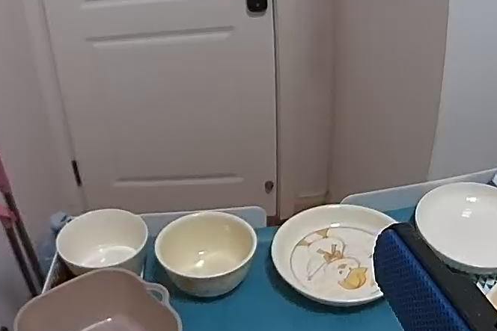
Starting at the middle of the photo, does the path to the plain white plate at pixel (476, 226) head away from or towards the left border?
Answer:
away from
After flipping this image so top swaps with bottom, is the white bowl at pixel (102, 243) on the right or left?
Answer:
left
